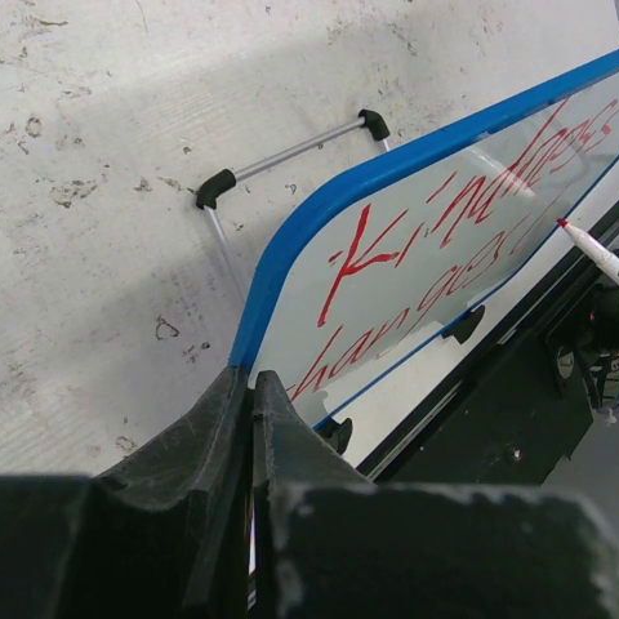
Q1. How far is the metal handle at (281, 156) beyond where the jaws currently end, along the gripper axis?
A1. Around 19.9 cm to go.

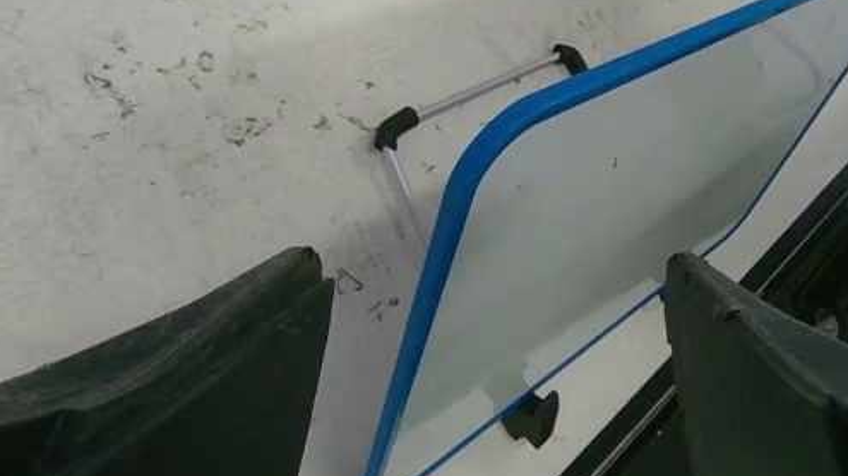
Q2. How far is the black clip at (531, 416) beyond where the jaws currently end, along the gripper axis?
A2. Around 5.3 cm to go.

